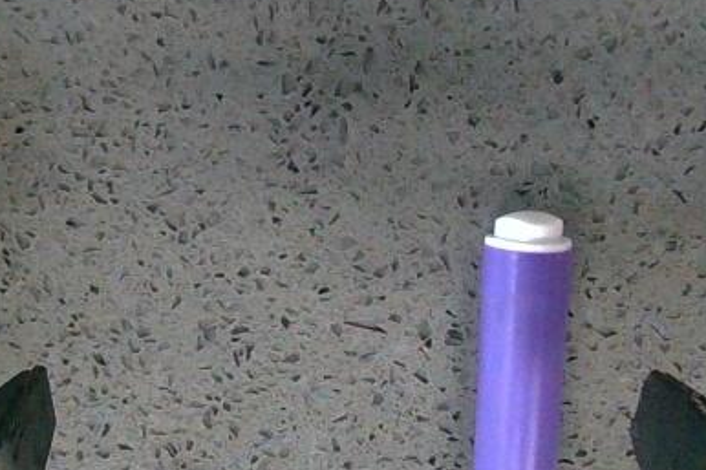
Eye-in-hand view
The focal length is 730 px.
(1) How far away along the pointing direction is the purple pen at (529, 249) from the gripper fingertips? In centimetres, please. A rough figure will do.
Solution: Estimated 3 centimetres.
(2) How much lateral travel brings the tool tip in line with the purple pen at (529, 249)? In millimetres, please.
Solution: 36 millimetres right, more or less.
